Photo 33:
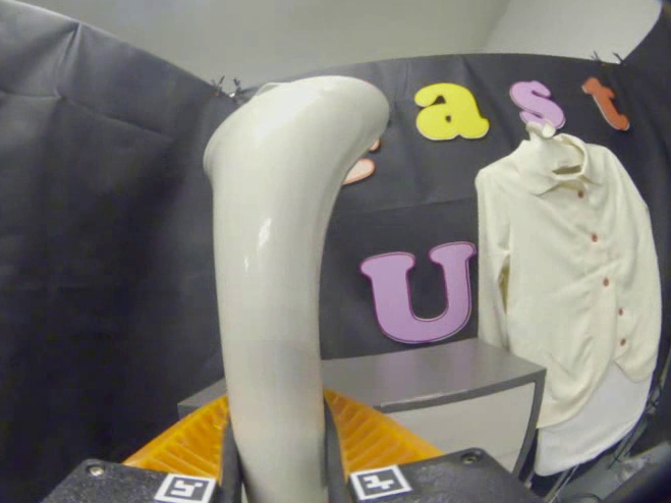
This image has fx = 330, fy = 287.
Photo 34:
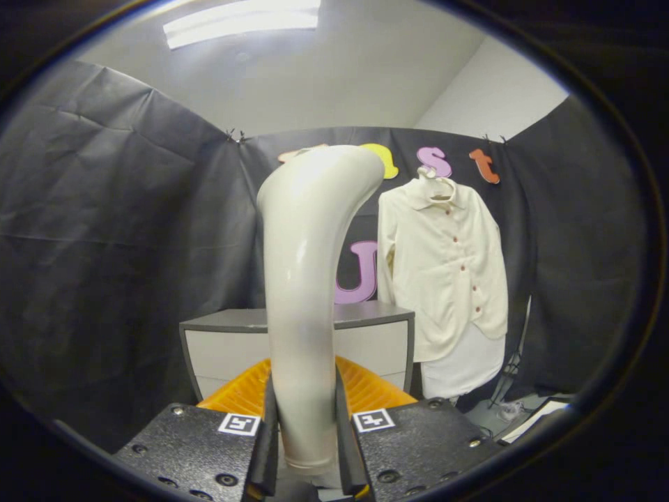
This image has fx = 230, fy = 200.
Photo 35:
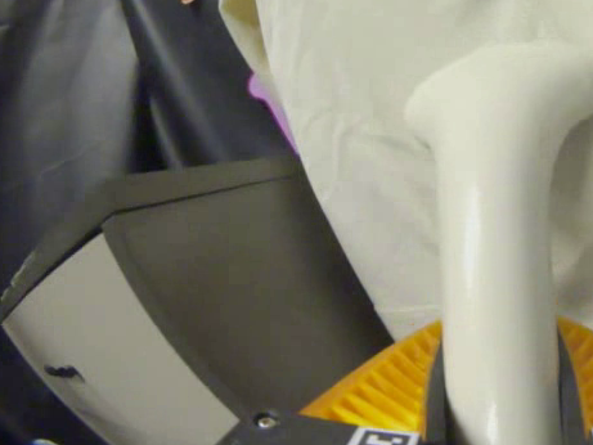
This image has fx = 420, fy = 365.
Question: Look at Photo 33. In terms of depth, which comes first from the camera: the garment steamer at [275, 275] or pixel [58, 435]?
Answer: The garment steamer at [275, 275] is closer.

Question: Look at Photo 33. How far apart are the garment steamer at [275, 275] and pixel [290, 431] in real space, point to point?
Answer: ~6.0 cm

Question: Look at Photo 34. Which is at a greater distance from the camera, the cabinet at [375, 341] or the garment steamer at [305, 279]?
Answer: The cabinet is the farther one.

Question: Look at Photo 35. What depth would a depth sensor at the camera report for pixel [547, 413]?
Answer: It's about 8.8 cm away.

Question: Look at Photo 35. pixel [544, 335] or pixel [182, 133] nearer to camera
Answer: Pixel [544, 335] is closer.

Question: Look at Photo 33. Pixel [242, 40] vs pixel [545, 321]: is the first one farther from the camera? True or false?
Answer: True.

